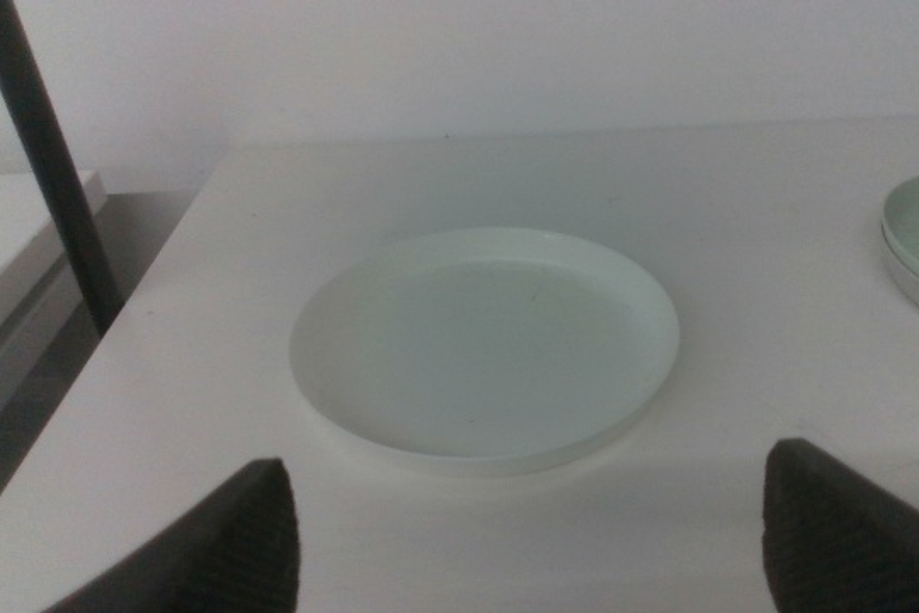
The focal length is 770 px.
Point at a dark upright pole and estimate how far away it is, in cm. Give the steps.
Location: (45, 162)
Endpoints: (31, 170), (68, 154)
Span in the image = √((68 − 31)² + (170 − 154)²) = 40 px
True span ≈ 1.9 cm
Distance = focal length × true span ÷ span in the image = 770 × 1.9 ÷ 40 = 36.6 cm
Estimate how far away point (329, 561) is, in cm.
28.6
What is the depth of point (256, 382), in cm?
37.8
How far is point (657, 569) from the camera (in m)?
0.277
